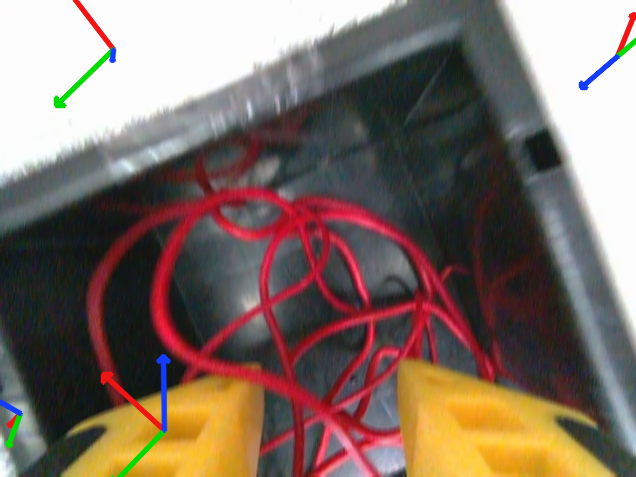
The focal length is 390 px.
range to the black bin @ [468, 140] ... 8 cm
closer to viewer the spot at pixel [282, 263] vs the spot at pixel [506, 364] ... the spot at pixel [506, 364]
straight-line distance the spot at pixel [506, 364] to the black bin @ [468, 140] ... 8 cm
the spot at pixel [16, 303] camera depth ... 8 cm
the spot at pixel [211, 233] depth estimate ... 15 cm
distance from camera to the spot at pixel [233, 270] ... 15 cm
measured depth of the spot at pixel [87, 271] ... 10 cm
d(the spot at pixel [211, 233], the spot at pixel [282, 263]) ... 3 cm
